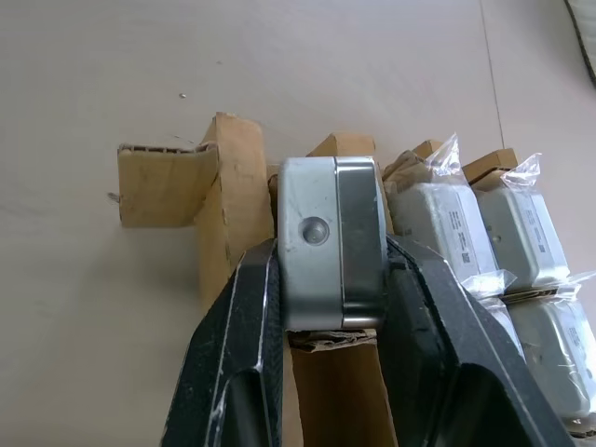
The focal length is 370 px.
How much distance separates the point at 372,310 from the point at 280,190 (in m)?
0.034

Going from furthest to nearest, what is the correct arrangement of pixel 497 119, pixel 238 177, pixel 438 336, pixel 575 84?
pixel 575 84, pixel 497 119, pixel 238 177, pixel 438 336

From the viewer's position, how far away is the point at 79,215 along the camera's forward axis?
0.406ft

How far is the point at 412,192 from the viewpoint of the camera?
0.408ft

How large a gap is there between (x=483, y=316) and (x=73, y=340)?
113mm

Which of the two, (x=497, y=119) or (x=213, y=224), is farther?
(x=497, y=119)

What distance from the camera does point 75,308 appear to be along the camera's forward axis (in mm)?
114

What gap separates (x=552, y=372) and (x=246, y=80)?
17.0 cm

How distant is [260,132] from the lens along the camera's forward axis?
11.4 centimetres

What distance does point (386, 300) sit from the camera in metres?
0.076

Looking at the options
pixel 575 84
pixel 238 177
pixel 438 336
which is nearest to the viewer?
pixel 438 336

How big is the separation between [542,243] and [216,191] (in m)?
0.115

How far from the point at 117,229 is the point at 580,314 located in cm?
16.7

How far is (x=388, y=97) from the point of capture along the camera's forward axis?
21.3cm

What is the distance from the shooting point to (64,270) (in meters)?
0.116

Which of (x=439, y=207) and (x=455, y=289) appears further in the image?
(x=439, y=207)

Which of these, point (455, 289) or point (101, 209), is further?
point (101, 209)

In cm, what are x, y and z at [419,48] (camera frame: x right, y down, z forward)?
(8.5, -11.7, 24.5)

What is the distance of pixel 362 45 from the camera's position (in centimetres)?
22.1

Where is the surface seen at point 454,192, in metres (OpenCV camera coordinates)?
(0.057, -0.011, 0.130)

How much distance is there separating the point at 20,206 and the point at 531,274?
17.3 cm

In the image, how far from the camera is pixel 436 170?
0.129 meters

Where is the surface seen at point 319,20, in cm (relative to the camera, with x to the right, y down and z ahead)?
(1.6, -11.9, 21.4)
